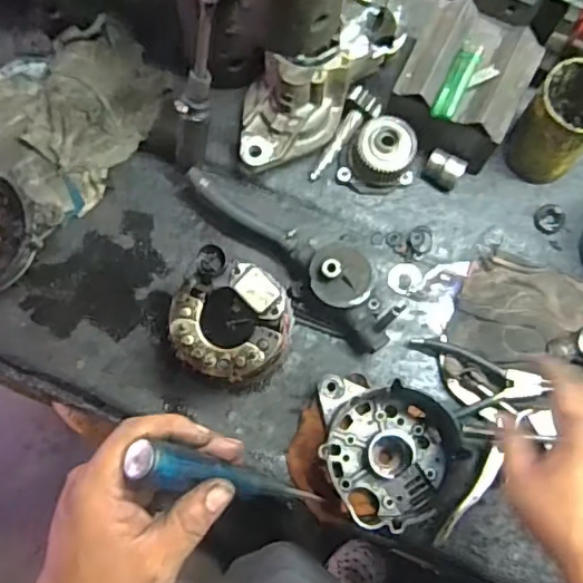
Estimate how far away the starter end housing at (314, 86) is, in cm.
65.2
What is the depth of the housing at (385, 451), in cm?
62.9
